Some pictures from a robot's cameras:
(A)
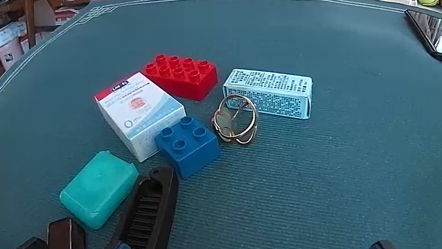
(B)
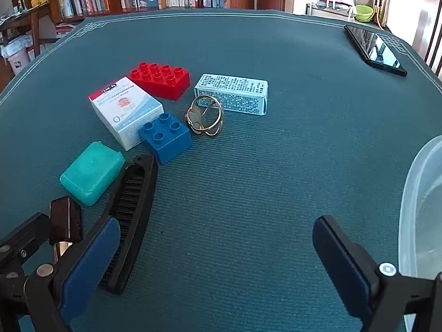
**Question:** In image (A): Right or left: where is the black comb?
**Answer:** left

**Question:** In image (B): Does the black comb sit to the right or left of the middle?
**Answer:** left

